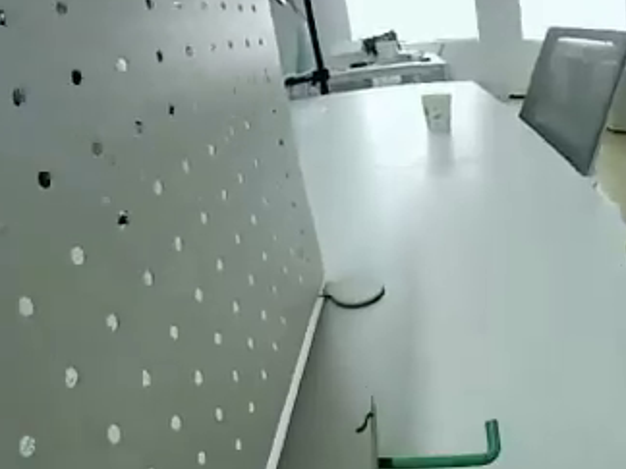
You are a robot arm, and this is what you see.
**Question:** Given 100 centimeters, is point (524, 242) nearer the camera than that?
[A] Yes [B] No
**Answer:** [A] Yes

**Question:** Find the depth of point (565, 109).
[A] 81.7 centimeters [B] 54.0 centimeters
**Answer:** [A] 81.7 centimeters

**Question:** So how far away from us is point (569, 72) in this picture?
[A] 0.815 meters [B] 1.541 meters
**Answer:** [A] 0.815 meters

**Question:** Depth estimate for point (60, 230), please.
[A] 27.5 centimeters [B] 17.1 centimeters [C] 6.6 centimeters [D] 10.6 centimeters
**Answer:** [D] 10.6 centimeters

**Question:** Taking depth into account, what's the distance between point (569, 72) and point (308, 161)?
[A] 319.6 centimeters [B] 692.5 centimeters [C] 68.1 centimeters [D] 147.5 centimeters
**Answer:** [C] 68.1 centimeters

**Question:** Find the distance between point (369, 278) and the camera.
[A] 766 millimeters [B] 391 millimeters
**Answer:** [B] 391 millimeters

